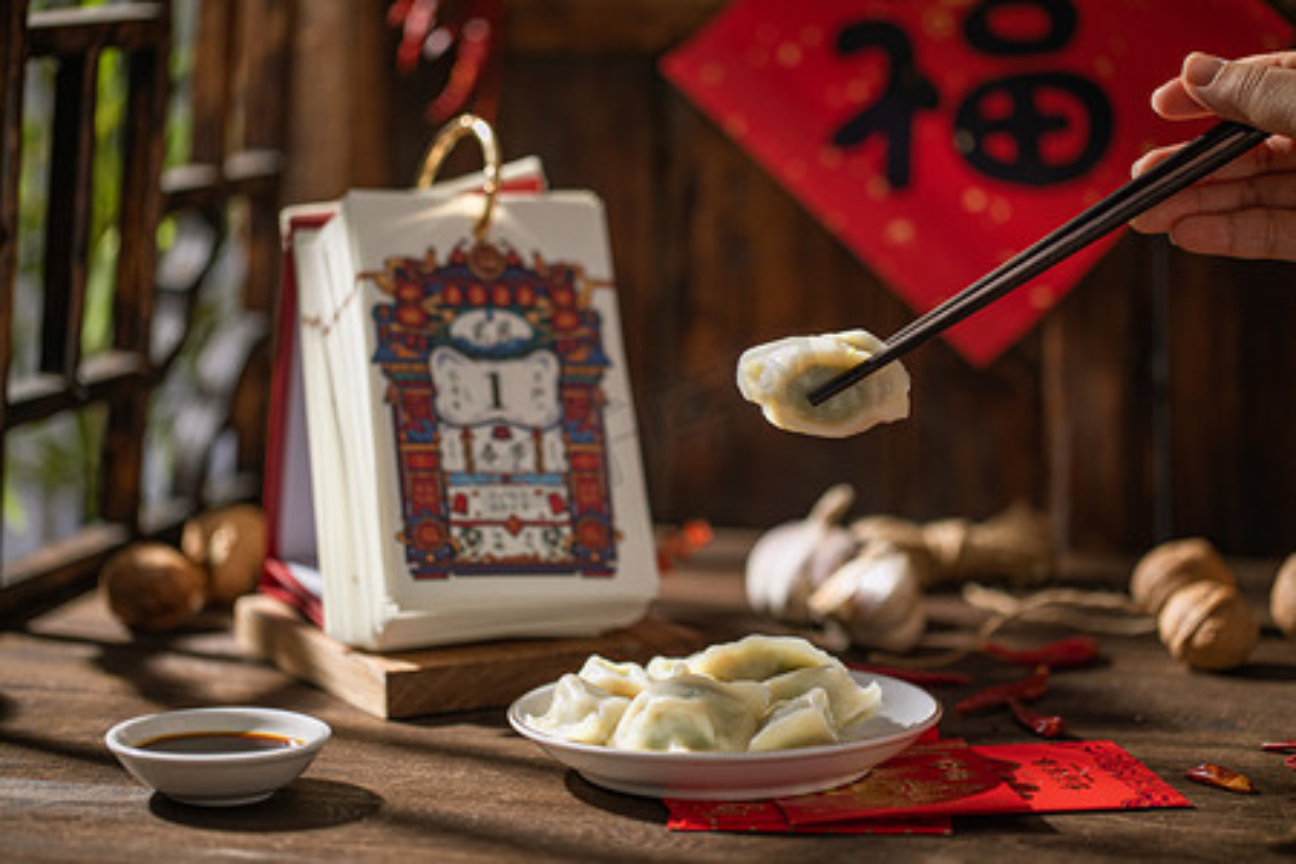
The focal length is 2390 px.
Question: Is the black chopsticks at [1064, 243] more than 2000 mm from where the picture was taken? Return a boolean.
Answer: False

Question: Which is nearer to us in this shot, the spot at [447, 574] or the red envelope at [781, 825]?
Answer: The red envelope at [781, 825]

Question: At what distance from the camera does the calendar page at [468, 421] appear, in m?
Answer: 1.035 m

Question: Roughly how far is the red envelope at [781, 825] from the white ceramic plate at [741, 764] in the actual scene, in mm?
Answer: 26 mm

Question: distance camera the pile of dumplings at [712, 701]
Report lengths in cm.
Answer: 83.3 cm

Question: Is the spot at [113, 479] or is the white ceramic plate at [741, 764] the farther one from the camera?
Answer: The spot at [113, 479]

